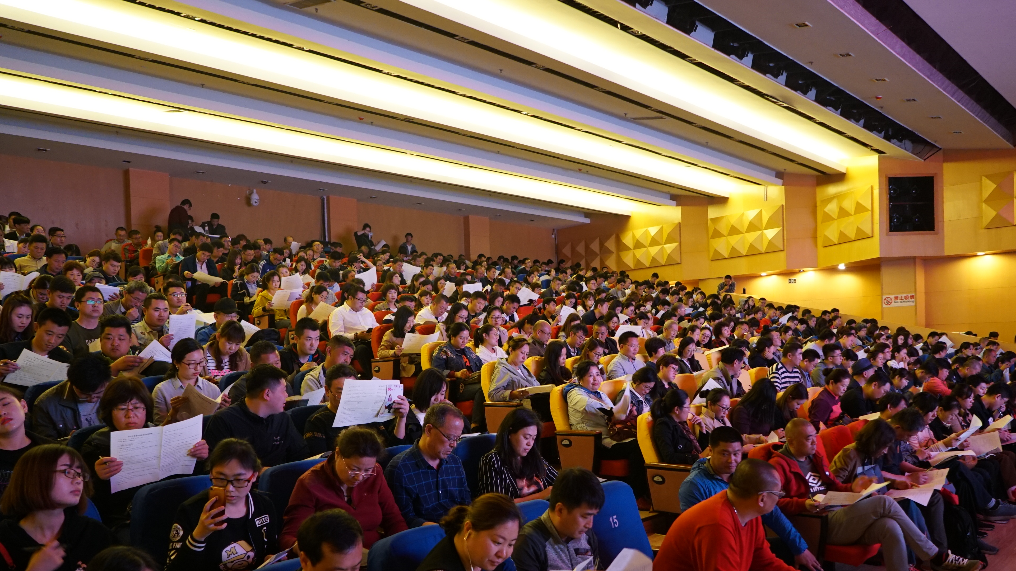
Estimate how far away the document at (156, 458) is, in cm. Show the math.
Edges: (111, 454), (201, 437)
Actual span: about 36.9 cm
Span in pixels = sqrt((201 - 111)^2 + (454 - 437)^2) = 92 px
Focal length: about 750 px
Distance from the camera = focal length * actual span / span in pixels = 750 * 36.9 / 92 = 300.8 cm
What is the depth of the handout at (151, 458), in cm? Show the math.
Edges: (111, 455), (201, 438)
Actual span: about 36.8 cm
Span in pixels = sqrt((201 - 111)^2 + (455 - 438)^2) = 92 px
Distance from the camera = focal length * actual span / span in pixels = 750 * 36.8 / 92 = 300.0 cm
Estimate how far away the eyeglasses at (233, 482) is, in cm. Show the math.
Edges: (210, 480), (252, 481)
Actual span: about 14.6 cm
Span in pixels = sqrt((252 - 210)^2 + (481 - 480)^2) = 42 px
Distance from the camera = focal length * actual span / span in pixels = 750 * 14.6 / 42 = 260.7 cm
